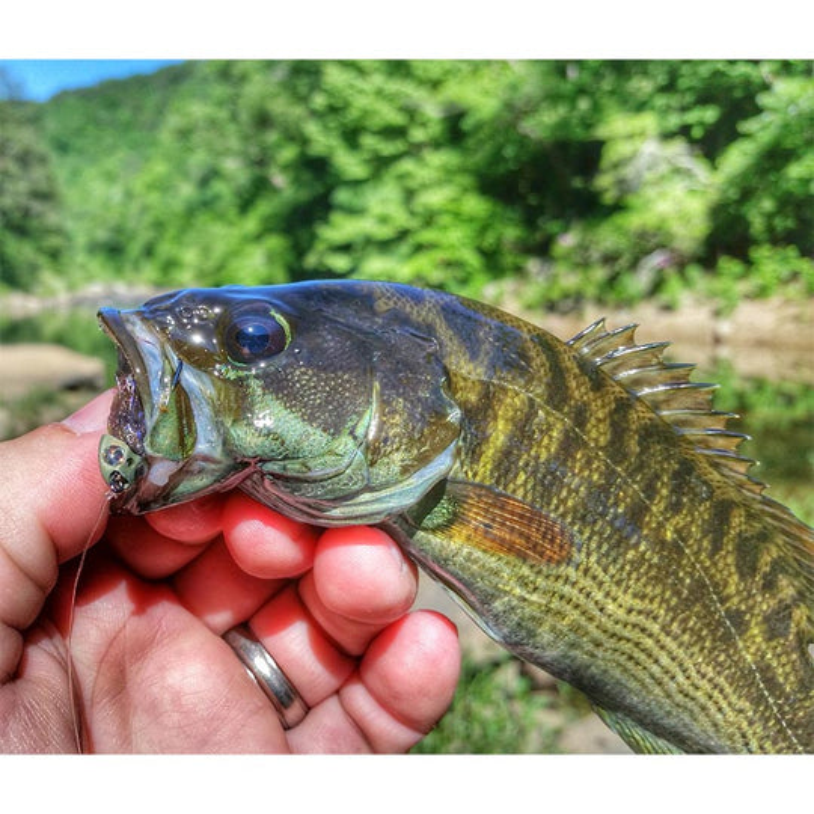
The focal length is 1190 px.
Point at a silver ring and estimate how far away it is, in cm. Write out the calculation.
Position in the image: (267, 676)
Endpoints: (232, 627), (299, 721)
Size in pixels = sqrt((299 - 232)**2 + (721 - 627)**2) = 115 px
True size ~ 2.1 cm
Distance = focal length * true size / size in pixels = 1190 * 2.1 / 115 = 21.7 cm
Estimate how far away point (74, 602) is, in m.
0.20
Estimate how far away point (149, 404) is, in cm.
16.4
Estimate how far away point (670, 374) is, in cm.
18.9
